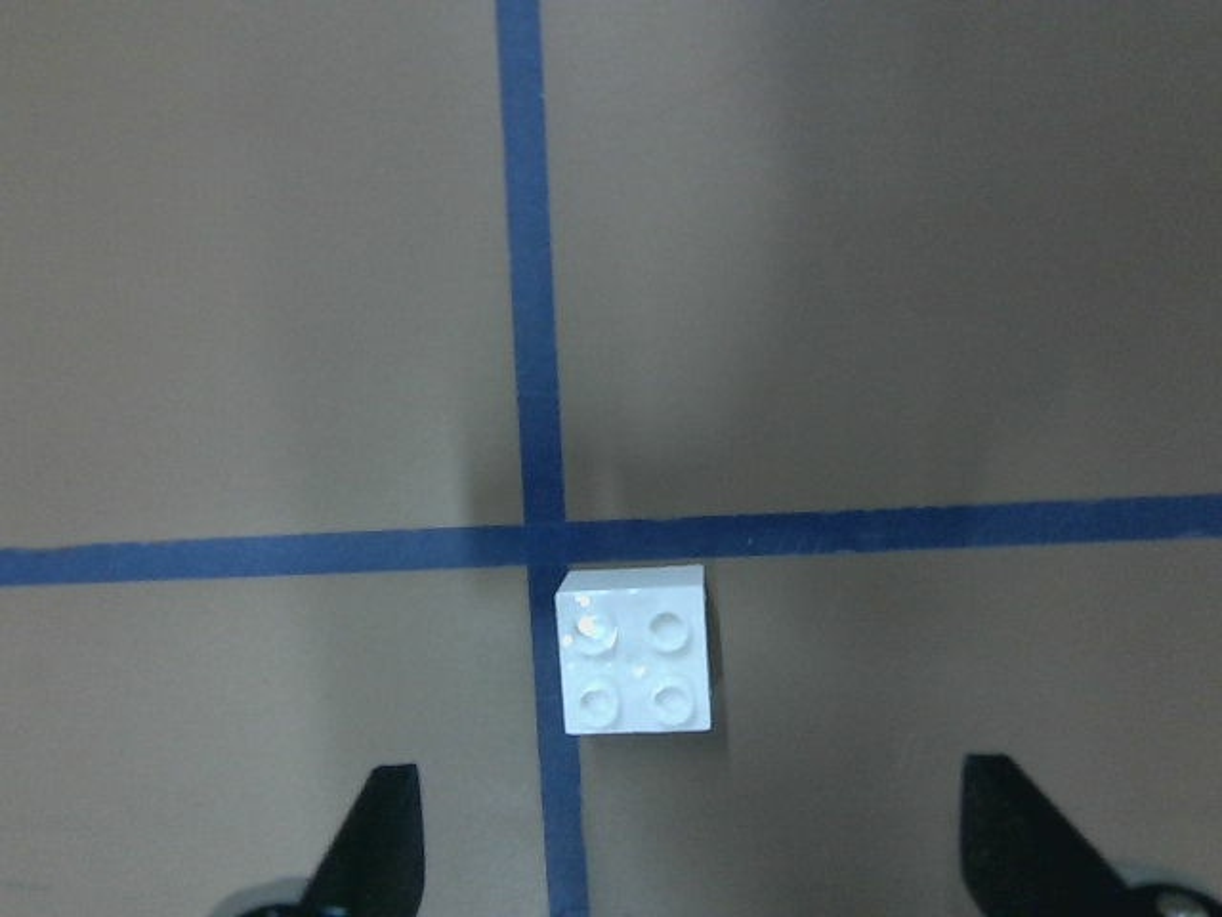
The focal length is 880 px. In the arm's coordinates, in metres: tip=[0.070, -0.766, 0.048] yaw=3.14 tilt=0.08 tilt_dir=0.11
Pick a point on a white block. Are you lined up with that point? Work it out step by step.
White block: pixel (631, 625)
Going straight down, the gripper lands at: (685, 724)
Offset right in the picture ≈ -0.012 m
Offset up in the picture ≈ 0.020 m
Picture right, in the arm's axes = (cos(yaw), sin(yaw)) = (cos(3.14), sin(3.14)) = (-1.000, 0.002)
Picture up, in the arm's axes = (-sin(yaw), cos(yaw)) = (-0.002, -1.000)
Move = offset right × picture right + offset up × picture up = -0.012 × (-1.000, 0.002) + 0.020 × (-0.002, -1.000) = (0.012, -0.020) m
Target = tip + move = (0.070, -0.766) + (0.012, -0.020) = (0.082, -0.786) m
Distance to move = √(0.012² + (-0.020)²) = 0.023 m
Lined up (within 0.02 m)? 0.023 ≥ 0.02, so no
